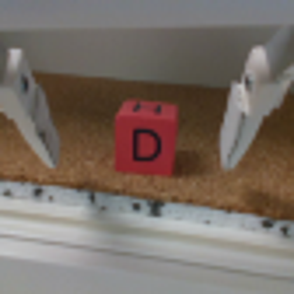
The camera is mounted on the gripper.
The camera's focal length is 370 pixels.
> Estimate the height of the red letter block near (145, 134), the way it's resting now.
Roughly 4.6 centimeters.
